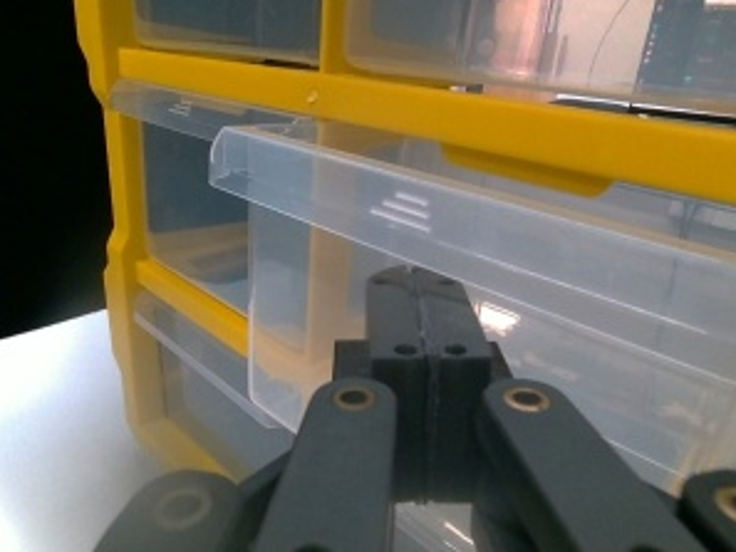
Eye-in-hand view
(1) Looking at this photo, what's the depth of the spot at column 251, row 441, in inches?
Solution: Around 10 inches.
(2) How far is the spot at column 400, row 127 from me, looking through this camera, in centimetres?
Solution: Depth: 13 centimetres.
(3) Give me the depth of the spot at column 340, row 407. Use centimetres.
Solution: Roughly 7 centimetres.
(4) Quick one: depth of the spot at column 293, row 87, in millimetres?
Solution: Depth: 156 millimetres.
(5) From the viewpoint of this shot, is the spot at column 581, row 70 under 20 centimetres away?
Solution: yes
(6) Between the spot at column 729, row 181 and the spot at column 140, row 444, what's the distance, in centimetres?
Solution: roughly 30 centimetres
